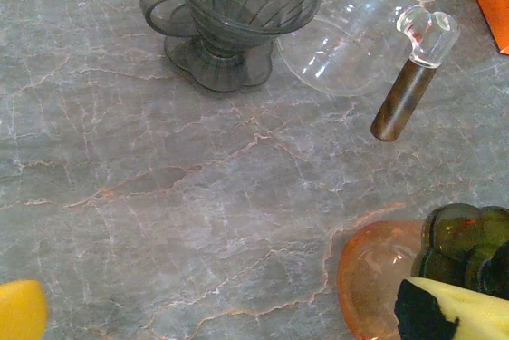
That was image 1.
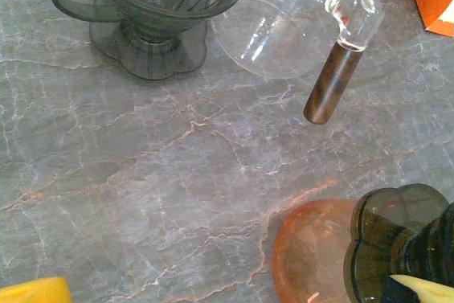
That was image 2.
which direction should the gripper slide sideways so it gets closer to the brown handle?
right
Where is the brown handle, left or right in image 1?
right
